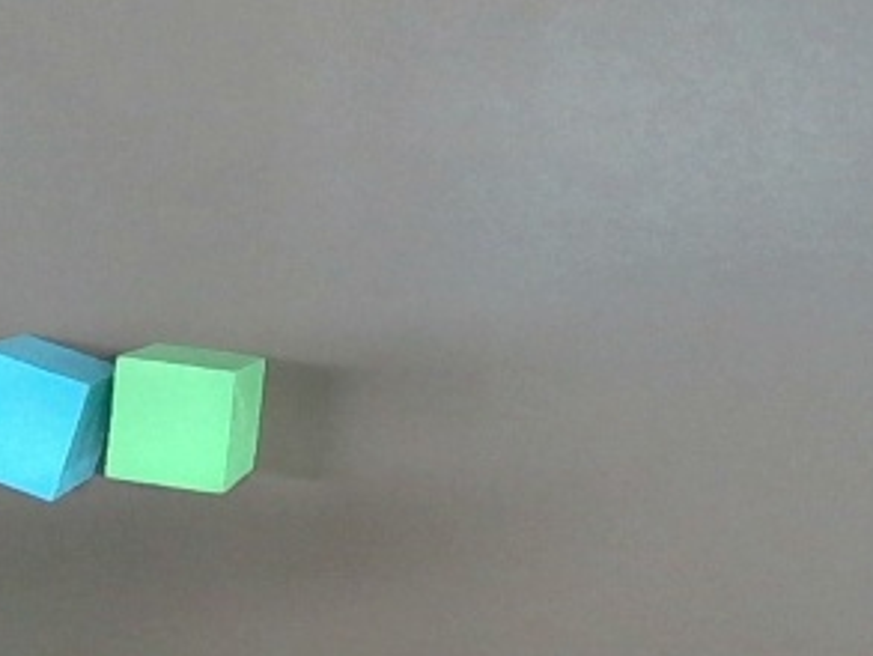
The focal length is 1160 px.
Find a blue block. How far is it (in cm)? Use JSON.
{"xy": [31, 427], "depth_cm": 56.0}
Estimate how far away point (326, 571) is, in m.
0.62
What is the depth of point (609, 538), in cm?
61.5
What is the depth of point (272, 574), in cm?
62.1
